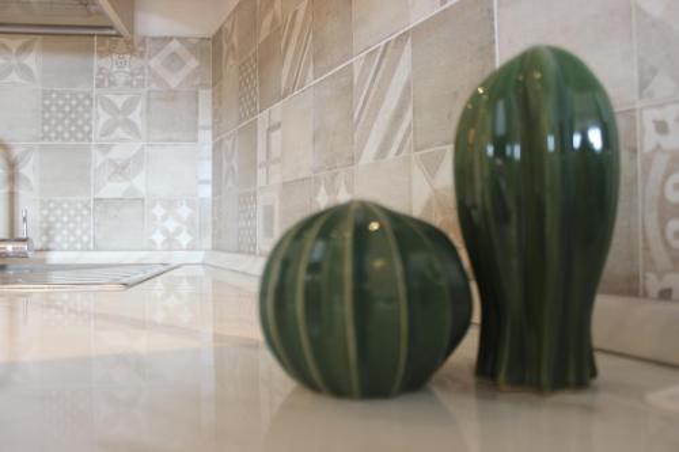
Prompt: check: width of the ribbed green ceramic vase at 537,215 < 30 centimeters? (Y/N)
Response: Y

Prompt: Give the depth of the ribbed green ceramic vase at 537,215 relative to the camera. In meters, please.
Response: 0.785 meters

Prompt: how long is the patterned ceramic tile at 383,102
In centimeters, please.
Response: 18.3 centimeters

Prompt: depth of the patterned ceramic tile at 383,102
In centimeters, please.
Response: 139.7 centimeters

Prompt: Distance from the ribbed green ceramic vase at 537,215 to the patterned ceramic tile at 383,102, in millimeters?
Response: 647 millimeters

